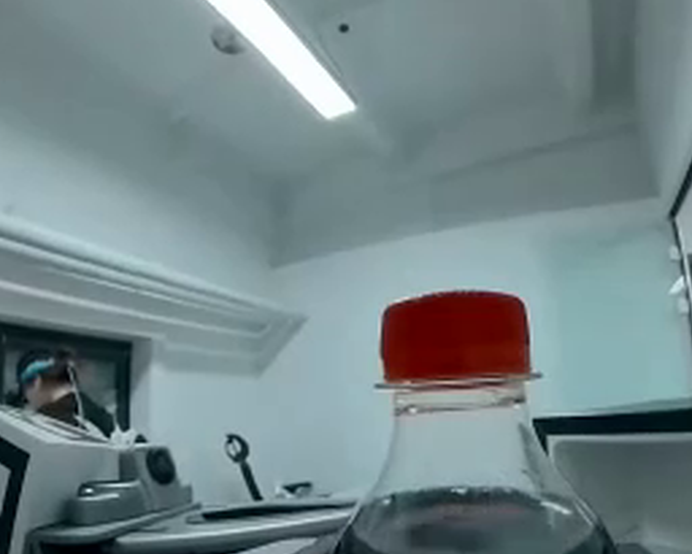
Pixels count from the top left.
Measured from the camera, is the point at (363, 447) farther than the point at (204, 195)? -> no
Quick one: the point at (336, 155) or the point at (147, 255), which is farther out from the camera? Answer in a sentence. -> I think the point at (336, 155).
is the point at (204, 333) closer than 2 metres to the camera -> no
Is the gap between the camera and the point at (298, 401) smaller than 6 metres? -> yes
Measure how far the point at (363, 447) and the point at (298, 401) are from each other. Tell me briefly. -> Approximately 0.61 metres.
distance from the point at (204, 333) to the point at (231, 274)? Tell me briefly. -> Straight line: 0.46 metres.
